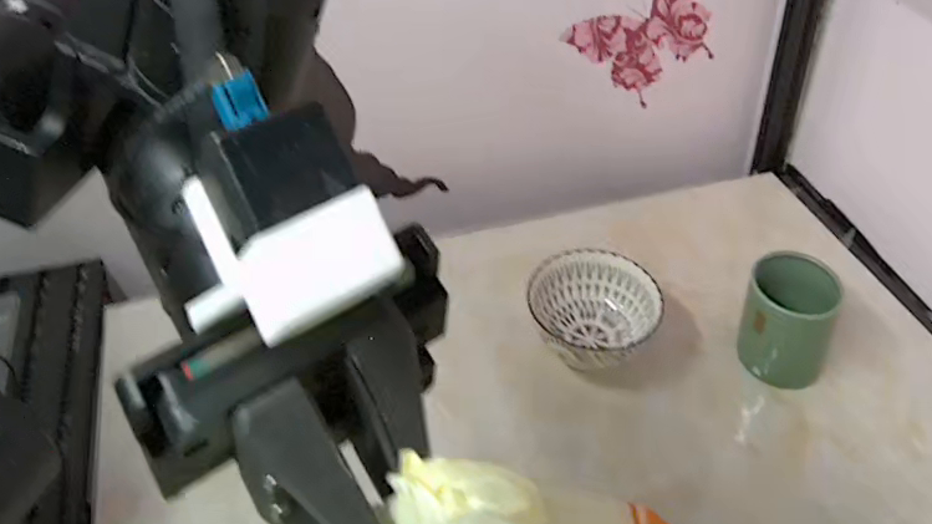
The camera sees the patterned bowl located at x=597, y=306 at a depth of 29.5 inches.
In reality, the patterned bowl located at x=597, y=306 is 4.0 inches wide.
